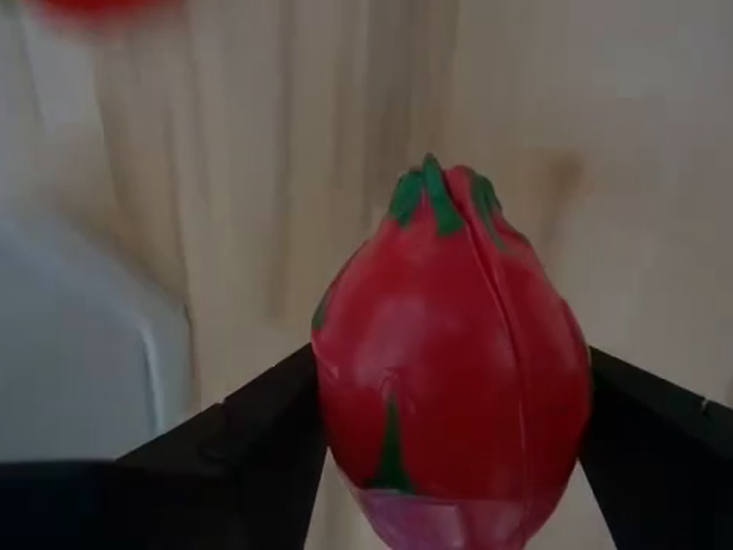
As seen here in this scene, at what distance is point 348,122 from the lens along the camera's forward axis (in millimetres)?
154

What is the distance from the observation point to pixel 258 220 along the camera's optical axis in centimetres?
17.6

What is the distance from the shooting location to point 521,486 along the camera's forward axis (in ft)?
0.241

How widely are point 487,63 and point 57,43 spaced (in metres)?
0.135

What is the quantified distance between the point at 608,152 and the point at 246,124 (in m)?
0.112

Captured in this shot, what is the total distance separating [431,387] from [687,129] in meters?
0.119

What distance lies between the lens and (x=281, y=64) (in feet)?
0.496

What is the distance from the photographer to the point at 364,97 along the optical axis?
0.493ft

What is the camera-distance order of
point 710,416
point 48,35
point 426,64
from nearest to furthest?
point 710,416
point 426,64
point 48,35

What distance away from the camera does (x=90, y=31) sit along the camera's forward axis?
0.523 feet

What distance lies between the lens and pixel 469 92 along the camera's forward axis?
0.143 meters

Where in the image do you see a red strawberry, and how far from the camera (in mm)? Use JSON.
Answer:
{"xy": [452, 359], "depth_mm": 70}

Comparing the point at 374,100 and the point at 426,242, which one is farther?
the point at 374,100

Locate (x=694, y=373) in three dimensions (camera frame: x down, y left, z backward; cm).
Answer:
(3.5, -11.6, -16.6)

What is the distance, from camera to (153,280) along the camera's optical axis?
196 mm

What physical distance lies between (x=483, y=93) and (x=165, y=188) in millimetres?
112

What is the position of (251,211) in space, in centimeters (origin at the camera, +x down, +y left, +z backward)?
(-2.2, 4.0, -17.5)

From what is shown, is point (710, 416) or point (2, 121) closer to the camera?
point (710, 416)
